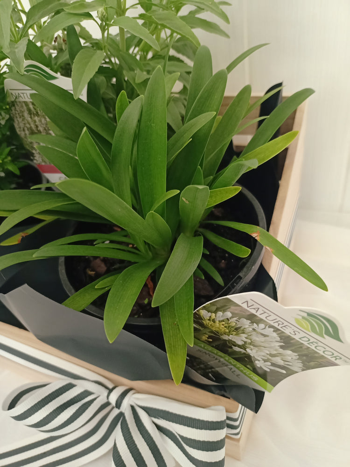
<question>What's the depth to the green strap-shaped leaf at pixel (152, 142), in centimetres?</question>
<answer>32.6</answer>
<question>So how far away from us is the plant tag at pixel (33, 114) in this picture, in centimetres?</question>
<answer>43.6</answer>
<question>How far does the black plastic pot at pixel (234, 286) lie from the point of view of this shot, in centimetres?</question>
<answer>35.0</answer>
